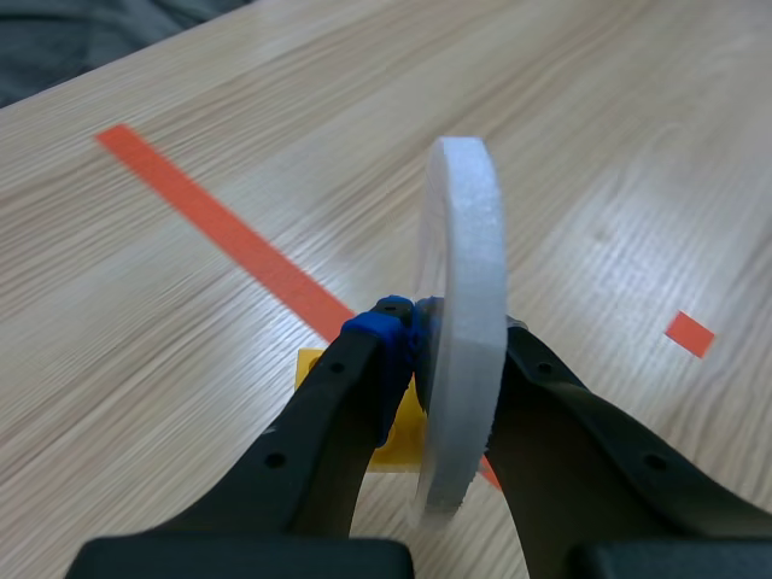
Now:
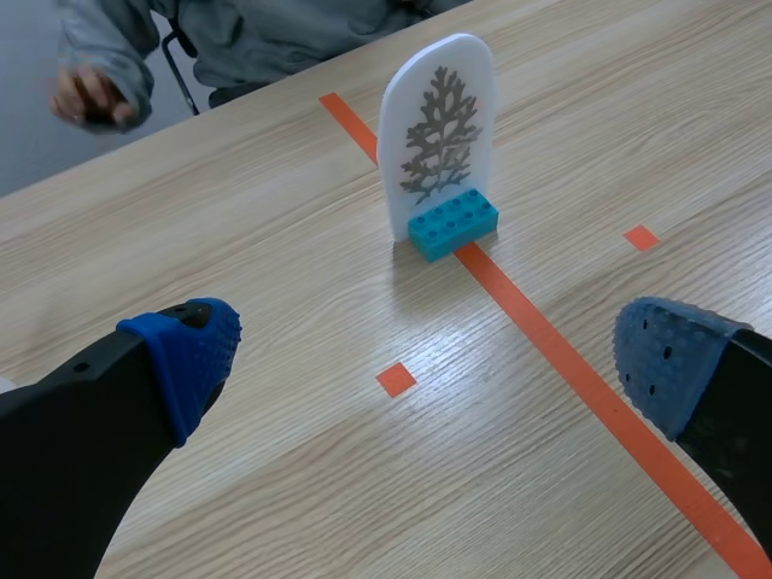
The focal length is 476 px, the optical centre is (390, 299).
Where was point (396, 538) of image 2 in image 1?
out of view
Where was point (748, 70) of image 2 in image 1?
[686, 70]
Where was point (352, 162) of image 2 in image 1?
[183, 256]
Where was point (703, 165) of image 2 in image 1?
[705, 203]
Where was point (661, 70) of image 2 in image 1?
[594, 71]
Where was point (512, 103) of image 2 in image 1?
[422, 126]
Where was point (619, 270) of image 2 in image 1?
[685, 401]
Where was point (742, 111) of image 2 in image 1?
[707, 123]
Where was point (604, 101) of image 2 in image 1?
[546, 118]
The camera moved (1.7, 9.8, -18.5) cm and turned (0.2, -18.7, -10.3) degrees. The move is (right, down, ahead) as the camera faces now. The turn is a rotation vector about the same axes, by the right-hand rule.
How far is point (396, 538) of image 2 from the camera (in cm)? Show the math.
Match in image 1: out of view, so can't triangulate
Estimated depth ≈ 26.6 cm
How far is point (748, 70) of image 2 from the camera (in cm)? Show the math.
Match in image 1: (686, 70)
Lens distortion: small
Corrected for the turn = (686, 70) rotated by (-0.2, 18.7, 10.3) degrees = (1025, 84)
Shift in x = 1025 - 748 = 277 px
Pixels from centre = 1025 - 390 = 635 px
Depth = (focal length × move right - pixels from centre × move ahead) / shift = (476 × 1.7 - 635 × (-18.5)) / 277 = (809.2 - (-11747.5)) / 277 = 12556.7 / 277 = 45.3 cm
